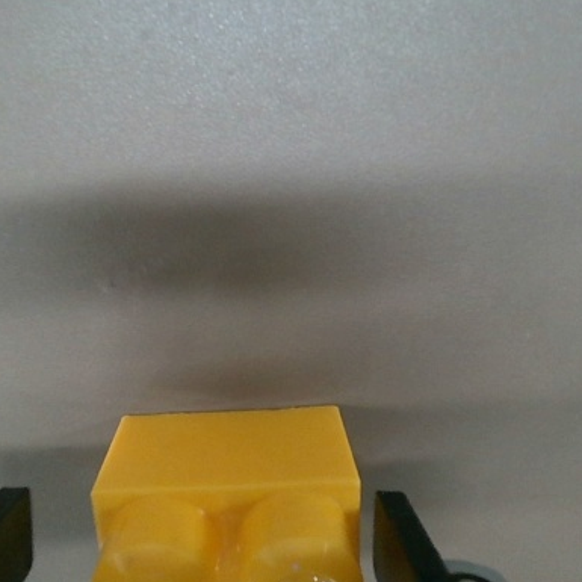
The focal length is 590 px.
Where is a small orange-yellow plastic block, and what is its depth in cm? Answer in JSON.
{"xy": [239, 502], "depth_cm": 13.5}
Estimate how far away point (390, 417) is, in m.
0.170
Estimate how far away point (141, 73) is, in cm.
14.4
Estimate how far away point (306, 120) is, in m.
0.147
